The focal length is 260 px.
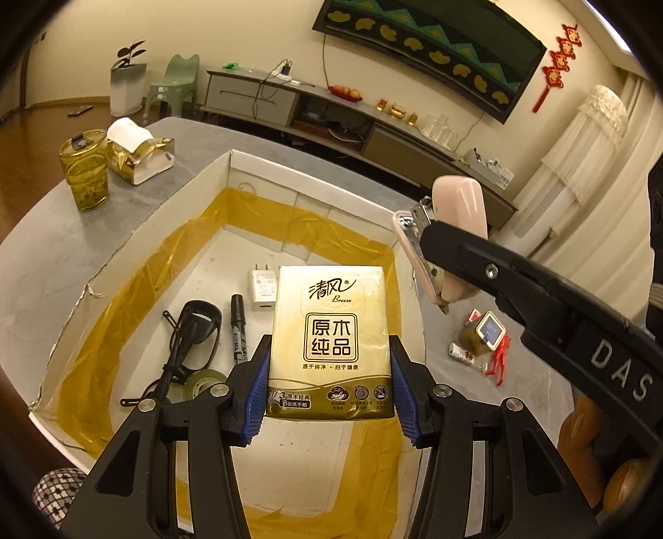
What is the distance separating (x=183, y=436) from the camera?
6.1cm

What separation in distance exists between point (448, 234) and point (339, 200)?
0.19 meters

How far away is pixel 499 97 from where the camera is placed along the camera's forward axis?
1.10m

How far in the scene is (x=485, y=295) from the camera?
1.532 ft

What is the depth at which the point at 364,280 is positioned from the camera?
0.12m

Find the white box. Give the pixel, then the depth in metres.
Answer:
(153, 234), 0.165 metres

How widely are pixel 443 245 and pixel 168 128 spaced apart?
2.259ft

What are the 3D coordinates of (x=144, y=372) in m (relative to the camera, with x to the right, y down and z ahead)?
(-0.177, 0.093, 0.187)

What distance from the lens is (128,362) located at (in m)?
0.17

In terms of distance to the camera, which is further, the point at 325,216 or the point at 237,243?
the point at 237,243

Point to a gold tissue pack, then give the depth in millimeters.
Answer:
(330, 339), 106 millimeters

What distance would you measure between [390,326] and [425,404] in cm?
16.7

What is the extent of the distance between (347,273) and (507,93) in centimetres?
193.9

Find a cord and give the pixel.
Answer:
[194, 336]

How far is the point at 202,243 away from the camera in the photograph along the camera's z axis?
27.5cm

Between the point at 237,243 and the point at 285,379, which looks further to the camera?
the point at 237,243

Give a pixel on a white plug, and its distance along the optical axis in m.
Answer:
(262,287), 0.273 m

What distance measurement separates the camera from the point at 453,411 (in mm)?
65

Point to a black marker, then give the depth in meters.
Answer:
(239,327), 0.243 meters

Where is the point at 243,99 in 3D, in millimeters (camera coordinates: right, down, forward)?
(-516, -1075, 1237)

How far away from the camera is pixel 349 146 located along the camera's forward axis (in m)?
1.44

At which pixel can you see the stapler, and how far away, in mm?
[461, 200], 97 mm

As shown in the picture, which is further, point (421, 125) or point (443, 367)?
point (421, 125)
